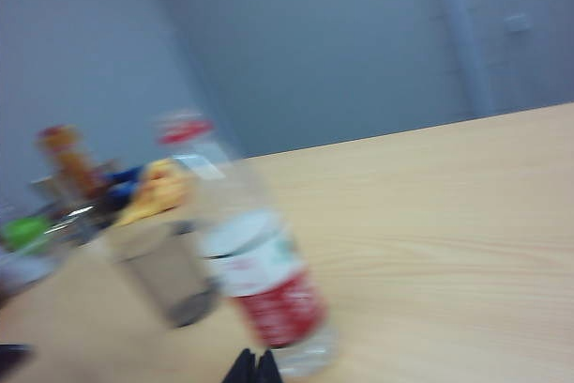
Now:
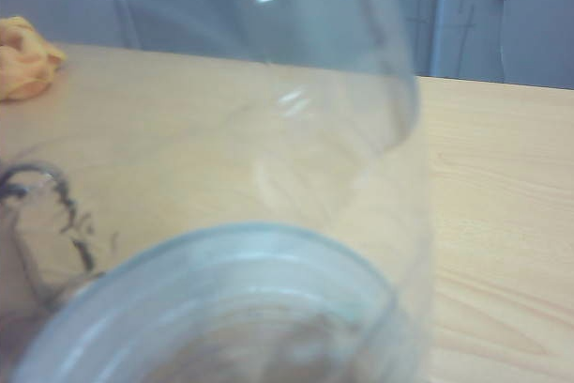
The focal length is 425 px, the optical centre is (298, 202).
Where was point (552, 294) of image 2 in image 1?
[443, 231]
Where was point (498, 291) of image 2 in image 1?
[416, 236]
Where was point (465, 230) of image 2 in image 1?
[410, 213]
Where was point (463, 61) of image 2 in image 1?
[510, 91]
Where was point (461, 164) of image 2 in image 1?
[420, 180]
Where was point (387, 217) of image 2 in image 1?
[373, 217]
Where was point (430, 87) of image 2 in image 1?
[418, 135]
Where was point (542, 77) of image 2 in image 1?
out of view
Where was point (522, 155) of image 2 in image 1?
[458, 165]
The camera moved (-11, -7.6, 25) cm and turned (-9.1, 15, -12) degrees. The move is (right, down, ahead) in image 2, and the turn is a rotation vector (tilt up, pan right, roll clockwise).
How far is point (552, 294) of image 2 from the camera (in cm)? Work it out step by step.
In image 1: (443, 231)
Lens distortion: small
Corrected for the turn = (443, 231) rotated by (9.1, -15, 12) degrees = (325, 180)
Parallax in x = 325 - 552 = -227 px
Pixels from centre = 325 - 298 = 27 px
Depth = (focal length * move right - pixels from centre * move ahead) / parallax = (425 * (-11) - 27 * 25) / (-227) = (-4675 - 675) / (-227) = -5350 / (-227) = 23.6 cm
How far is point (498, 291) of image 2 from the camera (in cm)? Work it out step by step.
In image 1: (416, 236)
Lens distortion: small
Corrected for the turn = (416, 236) rotated by (9.1, -15, 12) degrees = (300, 180)
Parallax in x = 300 - 498 = -198 px
Pixels from centre = 300 - 298 = 2 px
Depth = (focal length * move right - pixels from centre * move ahead) / parallax = (425 * (-11) - 2 * 25) / (-198) = (-4675 - 50) / (-198) = -4725 / (-198) = 23.9 cm
